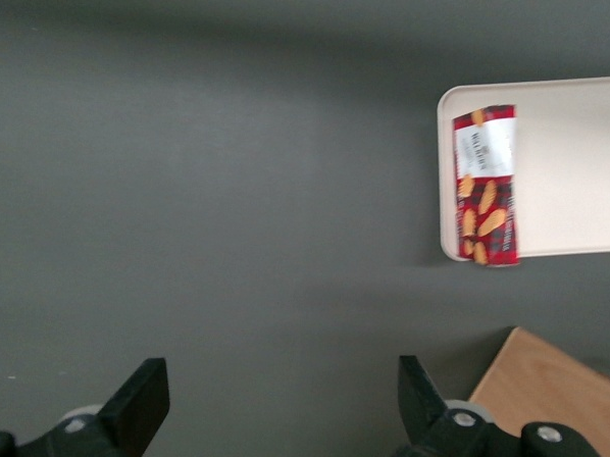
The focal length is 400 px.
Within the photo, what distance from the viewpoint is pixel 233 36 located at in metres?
0.596

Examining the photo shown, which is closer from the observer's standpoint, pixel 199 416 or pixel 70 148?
pixel 70 148

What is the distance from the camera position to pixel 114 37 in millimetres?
598

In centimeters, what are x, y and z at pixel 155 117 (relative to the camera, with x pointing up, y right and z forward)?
(17.0, -22.9, 60.9)

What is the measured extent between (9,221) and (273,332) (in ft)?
1.487

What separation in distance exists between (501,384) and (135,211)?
625mm

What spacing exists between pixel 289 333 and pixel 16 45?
60.4cm

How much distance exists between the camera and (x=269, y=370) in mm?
647

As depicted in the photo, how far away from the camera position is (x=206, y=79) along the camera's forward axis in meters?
0.603

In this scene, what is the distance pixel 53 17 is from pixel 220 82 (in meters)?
0.265

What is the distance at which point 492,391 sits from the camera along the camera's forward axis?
23.62 inches

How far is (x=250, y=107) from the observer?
0.606 meters

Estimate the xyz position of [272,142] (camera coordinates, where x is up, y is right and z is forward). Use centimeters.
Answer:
(13.2, -4.9, 61.1)

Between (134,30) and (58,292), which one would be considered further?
(58,292)

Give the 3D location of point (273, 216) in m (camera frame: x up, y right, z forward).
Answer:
(0.018, -0.049, 0.622)

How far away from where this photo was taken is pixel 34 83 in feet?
1.986

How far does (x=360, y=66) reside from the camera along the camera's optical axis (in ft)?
1.966

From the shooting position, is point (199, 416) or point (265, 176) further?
point (199, 416)

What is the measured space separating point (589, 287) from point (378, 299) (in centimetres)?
34.1

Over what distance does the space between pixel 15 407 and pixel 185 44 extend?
652 mm

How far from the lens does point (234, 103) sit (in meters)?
0.606
